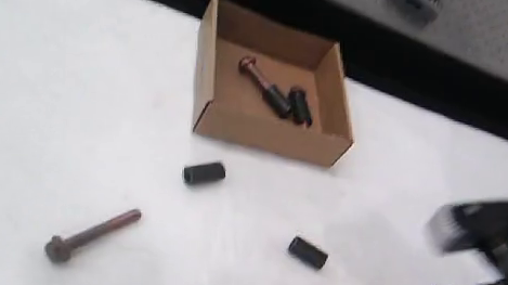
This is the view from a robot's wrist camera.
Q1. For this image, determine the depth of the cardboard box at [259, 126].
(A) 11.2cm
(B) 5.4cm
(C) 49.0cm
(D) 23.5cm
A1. C

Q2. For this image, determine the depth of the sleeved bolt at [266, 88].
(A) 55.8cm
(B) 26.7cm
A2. A

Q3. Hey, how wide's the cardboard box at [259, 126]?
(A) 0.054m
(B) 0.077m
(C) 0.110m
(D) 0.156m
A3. D

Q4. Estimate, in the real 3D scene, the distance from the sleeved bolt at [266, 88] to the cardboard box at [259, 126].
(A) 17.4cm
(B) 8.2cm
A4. B

